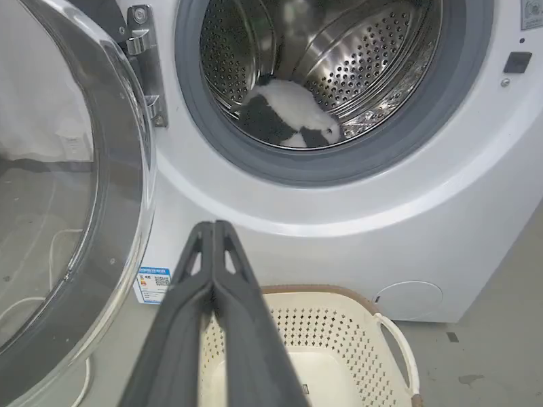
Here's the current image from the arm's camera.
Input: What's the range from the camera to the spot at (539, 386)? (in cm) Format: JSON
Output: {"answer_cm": 60.5}
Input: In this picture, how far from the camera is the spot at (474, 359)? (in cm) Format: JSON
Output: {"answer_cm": 64.2}
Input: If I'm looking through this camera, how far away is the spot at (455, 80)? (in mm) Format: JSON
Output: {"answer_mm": 430}
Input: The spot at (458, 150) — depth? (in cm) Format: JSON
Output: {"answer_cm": 48.1}
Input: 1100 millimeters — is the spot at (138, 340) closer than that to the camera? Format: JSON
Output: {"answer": true}
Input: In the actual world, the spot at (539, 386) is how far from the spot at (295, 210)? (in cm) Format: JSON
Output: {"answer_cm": 54.7}
